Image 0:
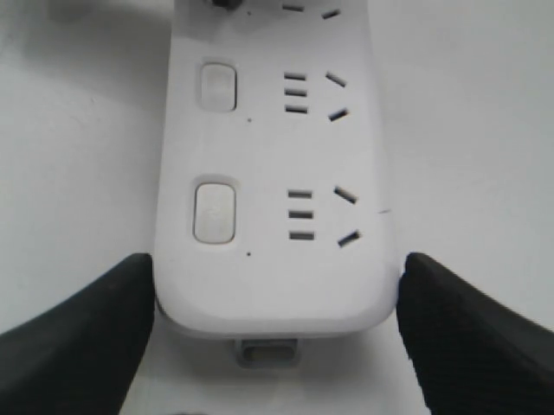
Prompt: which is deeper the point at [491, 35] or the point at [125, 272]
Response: the point at [491, 35]

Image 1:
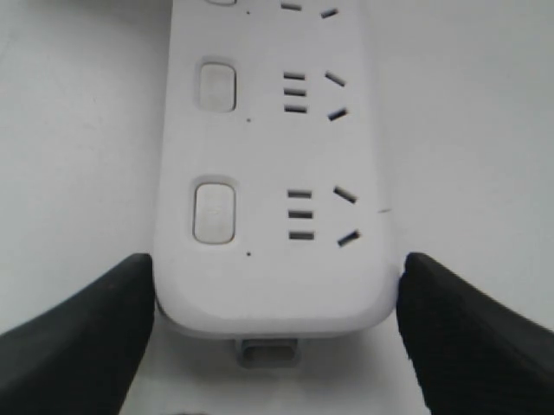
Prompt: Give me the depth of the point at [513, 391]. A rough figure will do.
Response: 0.07 m

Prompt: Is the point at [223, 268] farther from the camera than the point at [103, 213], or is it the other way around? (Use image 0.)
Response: the point at [103, 213]

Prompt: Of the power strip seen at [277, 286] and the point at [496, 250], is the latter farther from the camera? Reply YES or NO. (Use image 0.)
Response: YES

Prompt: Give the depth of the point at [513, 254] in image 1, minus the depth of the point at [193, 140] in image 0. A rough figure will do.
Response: 0.05 m

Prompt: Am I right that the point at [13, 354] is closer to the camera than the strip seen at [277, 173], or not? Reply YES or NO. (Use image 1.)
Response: YES

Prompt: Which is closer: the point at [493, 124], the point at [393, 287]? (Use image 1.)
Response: the point at [393, 287]

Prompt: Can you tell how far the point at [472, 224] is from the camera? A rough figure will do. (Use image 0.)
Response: 0.17 m

